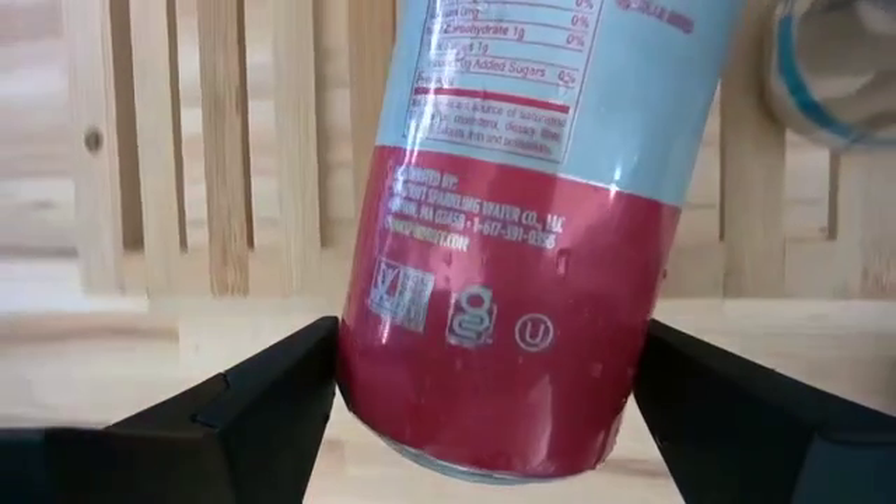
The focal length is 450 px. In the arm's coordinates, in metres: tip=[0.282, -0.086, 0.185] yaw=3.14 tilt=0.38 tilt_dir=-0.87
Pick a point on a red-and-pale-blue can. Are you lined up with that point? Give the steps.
Red-and-pale-blue can: at (525, 240)
Spot straight below the gripper: (486, 330)
Error right in the image ≈ 0.011 m
Error up in the image ≈ 0.023 m
Image right, in the arm's axes = (cos(yaw), sin(yaw)) = (cos(3.14), sin(3.14)) = (-1.000, 0.002)
Image up, in the arm's axes = (-sin(yaw), cos(yaw)) = (-0.002, -1.000)
Move = error right · image right + error up · image up = 0.011 · (-1.000, 0.002) + 0.023 · (-0.002, -1.000) = (-0.011, -0.023) m
Goal = tip + move = (0.282, -0.086) + (-0.011, -0.023) = (0.271, -0.109) m
Length of the move = √((-0.011)² + (-0.023)²) = 0.025 m
Lined up (within 0.02 m)? 0.025 ≥ 0.02, so no
